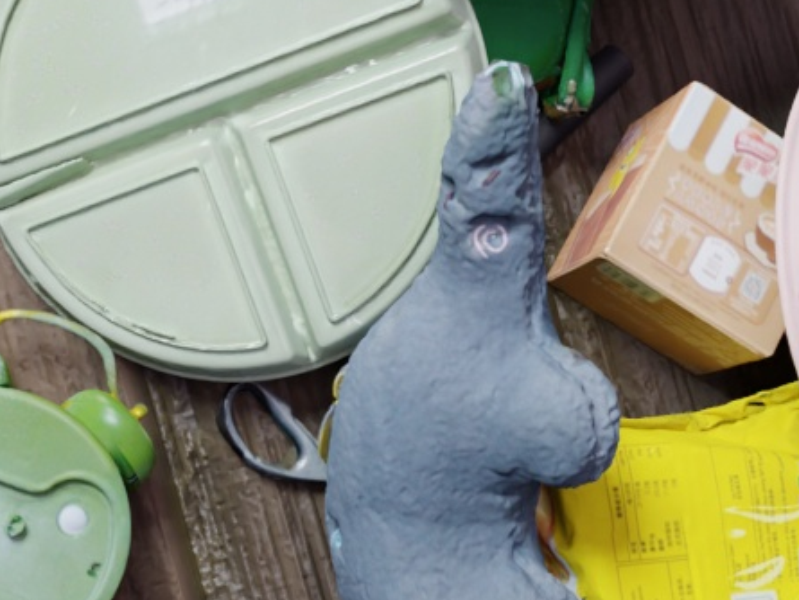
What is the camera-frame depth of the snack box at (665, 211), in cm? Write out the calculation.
Edge pixels: (764, 124), (635, 338)
True size across the view ≈ 11.7 cm
Size in pixels = √((764 - 635)² + (338 - 124)²) = 250 px
Focal length ≈ 1650 px
Depth = focal length × true size / size in pixels = 1650 × 11.7 / 250 = 77.2 cm
